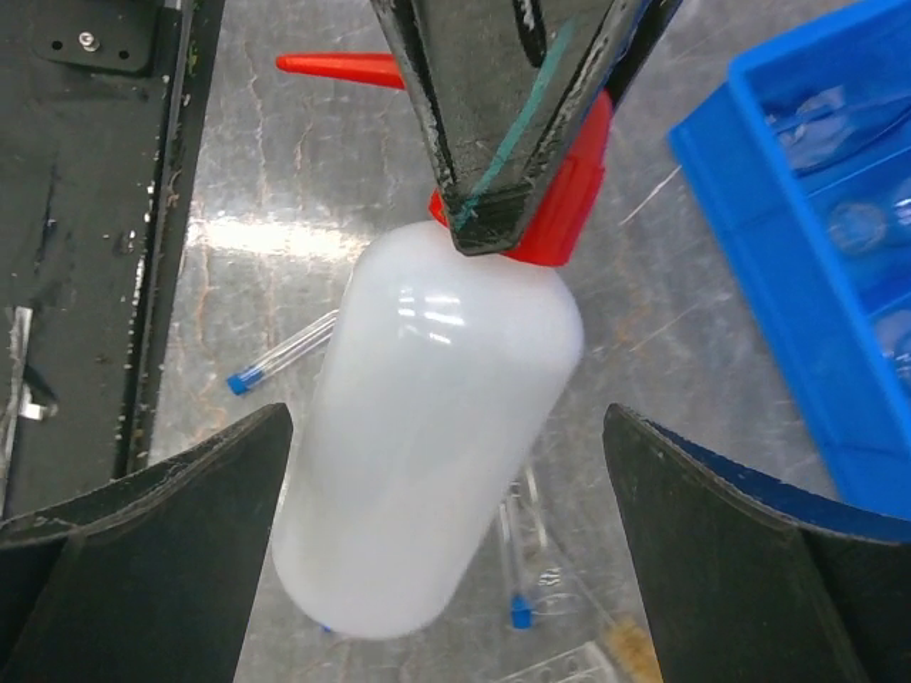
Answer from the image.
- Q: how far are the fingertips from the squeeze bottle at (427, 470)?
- 2.7 centimetres.
